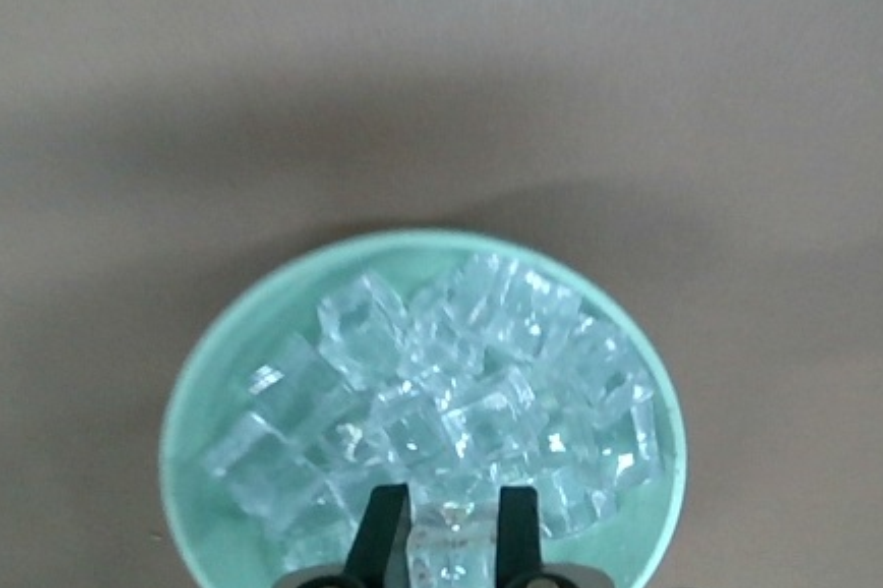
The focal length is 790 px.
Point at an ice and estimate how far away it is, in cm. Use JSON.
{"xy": [363, 316], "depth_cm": 20.8}
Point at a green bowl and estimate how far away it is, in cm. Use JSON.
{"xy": [222, 546], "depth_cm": 20.9}
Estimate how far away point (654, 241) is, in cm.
23.8
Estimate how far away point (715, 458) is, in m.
0.260
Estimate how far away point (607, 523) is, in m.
0.207
